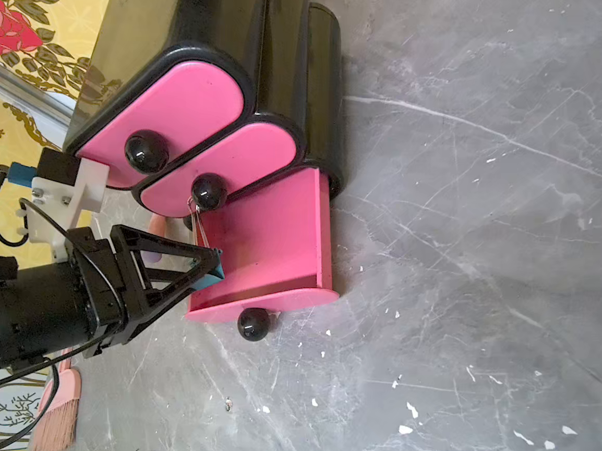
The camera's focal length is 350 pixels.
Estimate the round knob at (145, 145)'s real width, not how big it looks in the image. 1.2 in
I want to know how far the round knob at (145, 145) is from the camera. 10.3 in
